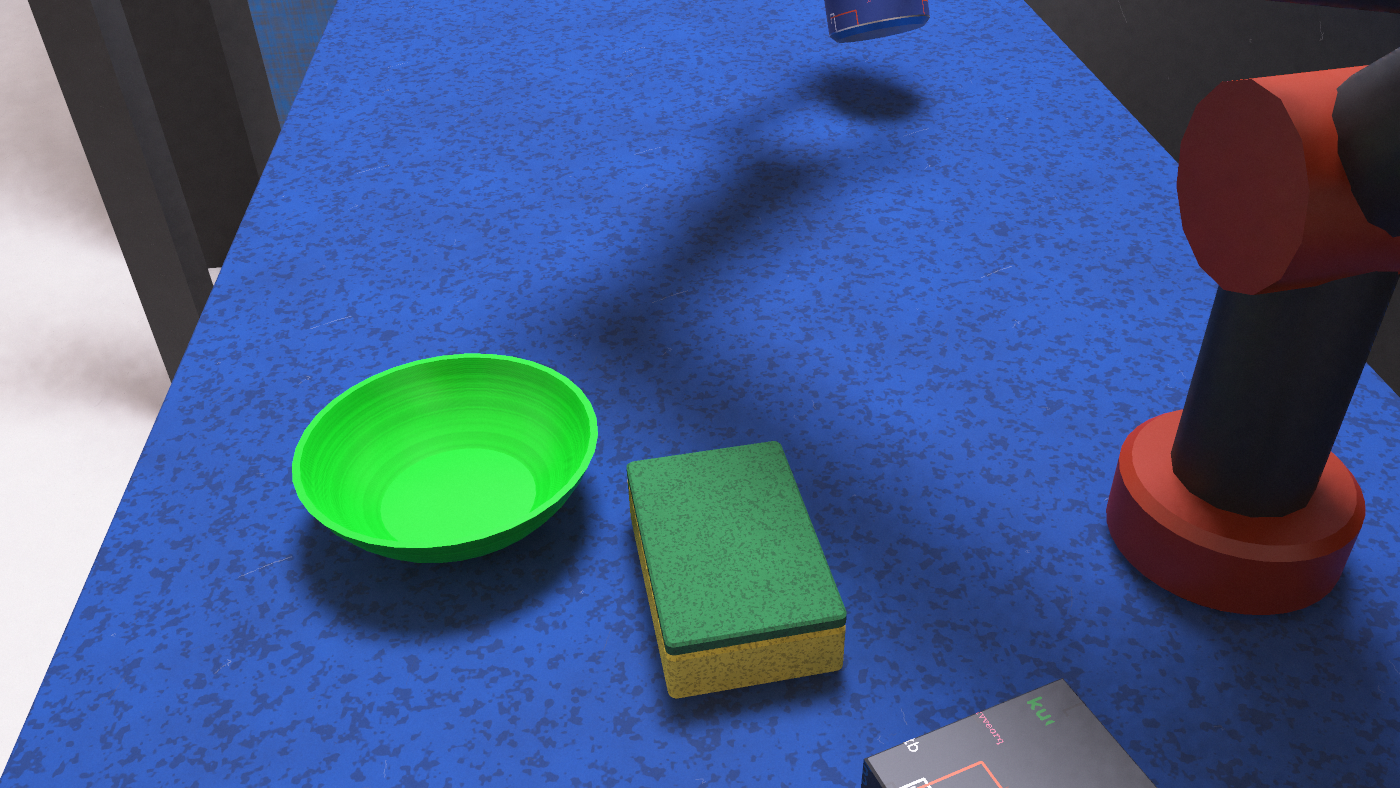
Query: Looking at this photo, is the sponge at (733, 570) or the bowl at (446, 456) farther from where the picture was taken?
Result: bowl
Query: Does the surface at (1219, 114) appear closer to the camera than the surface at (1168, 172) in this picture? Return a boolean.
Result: true
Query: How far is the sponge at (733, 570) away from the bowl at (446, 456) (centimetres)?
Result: 15.7
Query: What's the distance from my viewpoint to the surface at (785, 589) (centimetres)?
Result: 40.4
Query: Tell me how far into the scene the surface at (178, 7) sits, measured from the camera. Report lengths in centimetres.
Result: 194.3
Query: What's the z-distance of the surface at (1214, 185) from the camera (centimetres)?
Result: 37.0
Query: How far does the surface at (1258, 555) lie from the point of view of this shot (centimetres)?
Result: 40.7
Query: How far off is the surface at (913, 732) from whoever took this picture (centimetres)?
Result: 39.1
